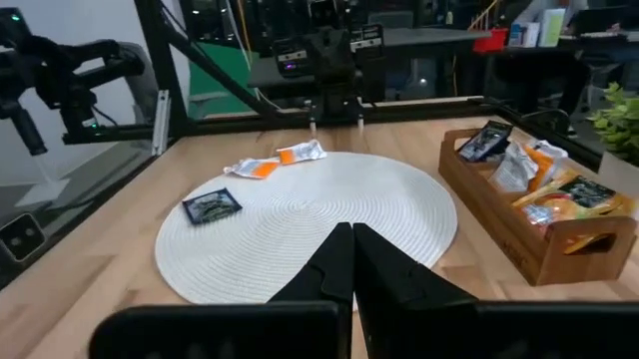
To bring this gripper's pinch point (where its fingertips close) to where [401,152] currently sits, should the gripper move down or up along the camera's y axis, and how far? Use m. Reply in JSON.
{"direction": "up", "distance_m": 0.071}

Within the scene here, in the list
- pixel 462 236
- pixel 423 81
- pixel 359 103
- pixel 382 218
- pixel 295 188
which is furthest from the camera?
pixel 423 81

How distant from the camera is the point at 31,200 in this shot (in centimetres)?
244.4

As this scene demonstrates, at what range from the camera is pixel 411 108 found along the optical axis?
77.8 centimetres

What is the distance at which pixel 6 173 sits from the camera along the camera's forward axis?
2.41 meters

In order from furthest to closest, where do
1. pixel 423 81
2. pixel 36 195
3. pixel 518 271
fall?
pixel 423 81, pixel 36 195, pixel 518 271

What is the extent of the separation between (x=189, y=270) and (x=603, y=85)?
3.92 metres

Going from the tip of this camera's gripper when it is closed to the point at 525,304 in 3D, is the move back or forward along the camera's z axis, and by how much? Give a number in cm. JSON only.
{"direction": "back", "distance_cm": 7.4}

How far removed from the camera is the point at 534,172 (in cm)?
34.3

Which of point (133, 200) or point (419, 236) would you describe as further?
point (133, 200)

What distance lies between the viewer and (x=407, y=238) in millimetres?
360

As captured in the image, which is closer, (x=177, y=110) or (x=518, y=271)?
(x=518, y=271)

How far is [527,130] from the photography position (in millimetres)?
617

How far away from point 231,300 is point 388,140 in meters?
0.44

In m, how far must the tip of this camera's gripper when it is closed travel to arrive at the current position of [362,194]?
0.34

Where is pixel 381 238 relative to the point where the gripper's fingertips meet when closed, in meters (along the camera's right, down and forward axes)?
(0.006, -0.002, -0.018)

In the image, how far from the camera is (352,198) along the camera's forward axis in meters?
0.45

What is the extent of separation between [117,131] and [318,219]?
61.1 cm

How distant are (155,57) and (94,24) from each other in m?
2.50

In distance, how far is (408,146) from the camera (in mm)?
601

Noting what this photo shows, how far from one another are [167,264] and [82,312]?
81 mm

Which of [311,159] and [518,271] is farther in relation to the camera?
[311,159]

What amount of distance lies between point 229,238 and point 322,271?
337 mm

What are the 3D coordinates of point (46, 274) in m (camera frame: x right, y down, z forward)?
(-0.302, 0.102, 0.348)

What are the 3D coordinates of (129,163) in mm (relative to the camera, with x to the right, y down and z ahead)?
(-373, -35, 617)

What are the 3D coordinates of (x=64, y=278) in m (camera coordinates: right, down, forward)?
(-0.277, 0.104, 0.342)

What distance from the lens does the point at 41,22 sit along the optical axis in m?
2.11
